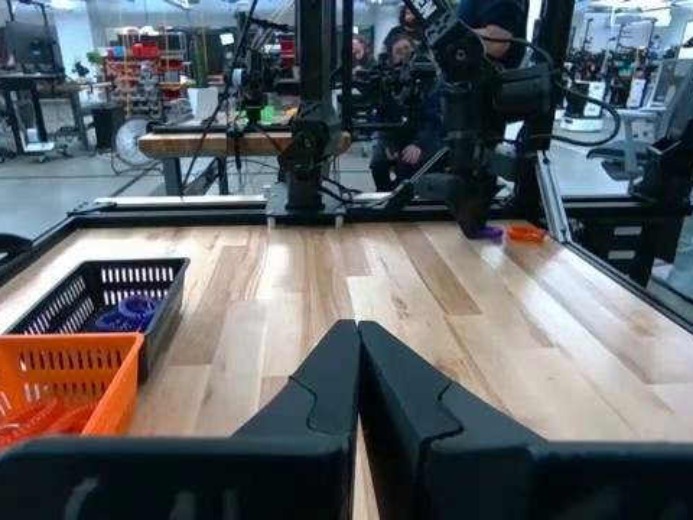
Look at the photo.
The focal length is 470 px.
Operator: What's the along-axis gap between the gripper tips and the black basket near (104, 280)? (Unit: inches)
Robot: 13.9 inches ahead.
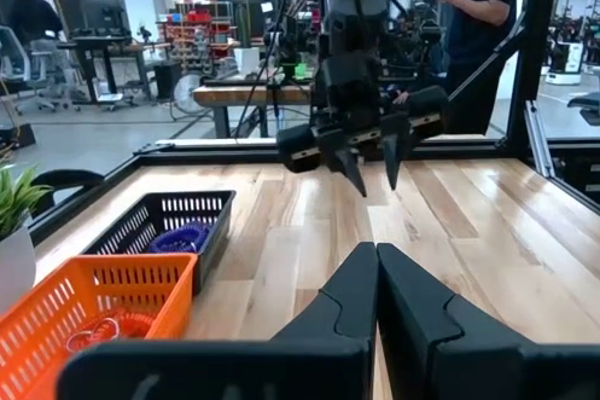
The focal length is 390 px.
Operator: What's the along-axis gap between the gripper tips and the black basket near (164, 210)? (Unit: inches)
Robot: 13.9 inches ahead.
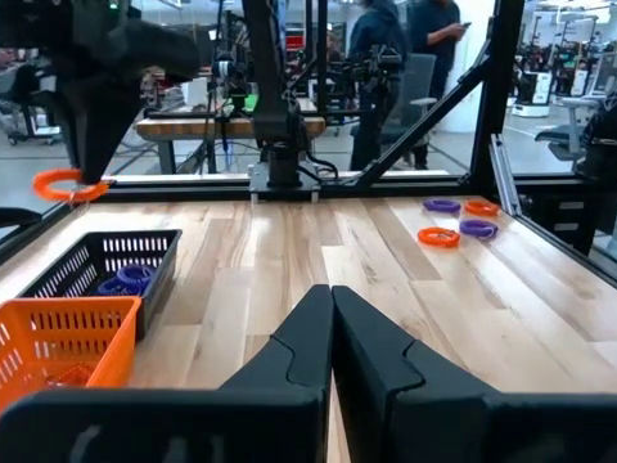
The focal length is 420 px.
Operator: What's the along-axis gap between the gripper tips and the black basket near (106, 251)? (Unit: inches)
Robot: 13.9 inches ahead.
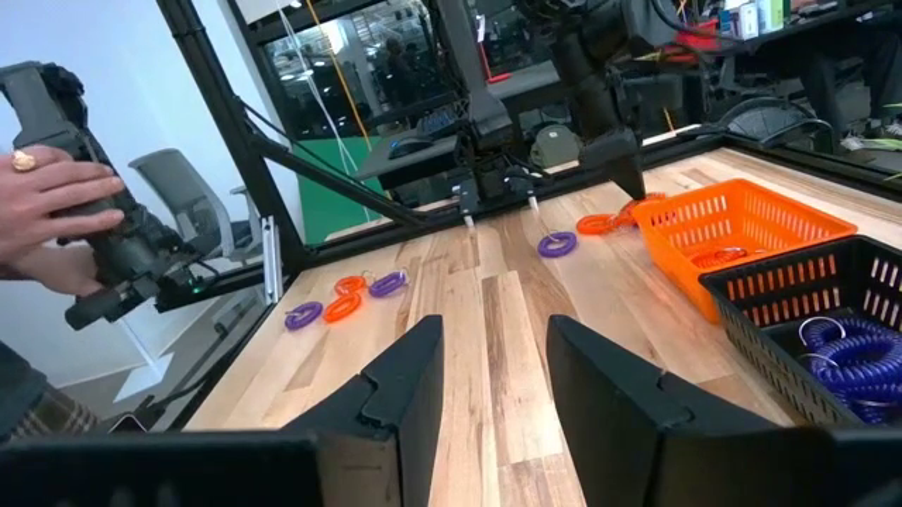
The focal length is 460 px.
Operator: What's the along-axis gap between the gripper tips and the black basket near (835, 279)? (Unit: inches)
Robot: 7.5 inches ahead.
